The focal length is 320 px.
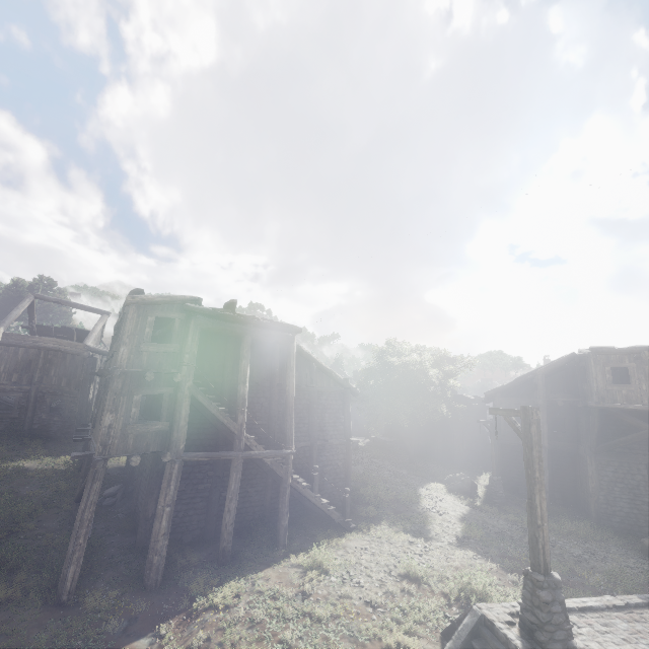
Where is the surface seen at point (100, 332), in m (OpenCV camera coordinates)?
(-18.50, 0.63, 26.84)

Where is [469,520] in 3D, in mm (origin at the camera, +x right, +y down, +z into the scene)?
(7703, 10459, 17297)

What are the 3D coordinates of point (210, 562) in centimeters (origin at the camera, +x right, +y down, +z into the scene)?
(-422, 881, 1202)

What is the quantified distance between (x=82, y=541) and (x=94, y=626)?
7.23 feet

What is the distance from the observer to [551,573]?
23.3 feet

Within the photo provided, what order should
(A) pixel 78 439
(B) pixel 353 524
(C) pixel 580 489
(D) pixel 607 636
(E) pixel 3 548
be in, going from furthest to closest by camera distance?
(C) pixel 580 489 > (B) pixel 353 524 > (A) pixel 78 439 > (E) pixel 3 548 > (D) pixel 607 636

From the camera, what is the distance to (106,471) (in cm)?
1788

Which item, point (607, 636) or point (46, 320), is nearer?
point (607, 636)

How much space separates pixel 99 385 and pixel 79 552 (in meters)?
9.32

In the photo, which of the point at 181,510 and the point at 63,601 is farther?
the point at 181,510

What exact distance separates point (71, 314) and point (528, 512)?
94983 millimetres

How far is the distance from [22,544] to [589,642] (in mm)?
16151

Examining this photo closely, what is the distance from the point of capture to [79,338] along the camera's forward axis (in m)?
28.2

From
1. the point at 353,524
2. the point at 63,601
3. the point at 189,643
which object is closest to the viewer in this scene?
the point at 189,643

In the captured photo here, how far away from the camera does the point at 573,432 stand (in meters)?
21.1

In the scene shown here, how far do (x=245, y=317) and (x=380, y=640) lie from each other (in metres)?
10.7

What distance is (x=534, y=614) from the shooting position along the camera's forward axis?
22.8 ft

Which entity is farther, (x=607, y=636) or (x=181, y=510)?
(x=181, y=510)

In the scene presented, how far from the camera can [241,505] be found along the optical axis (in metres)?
14.8

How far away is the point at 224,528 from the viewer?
12.1 meters

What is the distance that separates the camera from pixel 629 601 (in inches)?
325

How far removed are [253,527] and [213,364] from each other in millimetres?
7237

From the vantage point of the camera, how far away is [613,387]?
17.0 m
